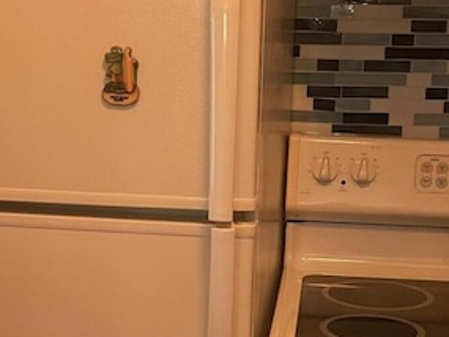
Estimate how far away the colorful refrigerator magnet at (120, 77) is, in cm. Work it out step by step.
Endpoints: (123, 47), (119, 109)
Actual size ≈ 8.5 cm
Apparent size = √((123 − 119)² + (109 − 47)²) = 62 px
Focal length ≈ 990 px
Depth = focal length × actual size ÷ apparent size = 990 × 8.5 ÷ 62 = 135.7 cm
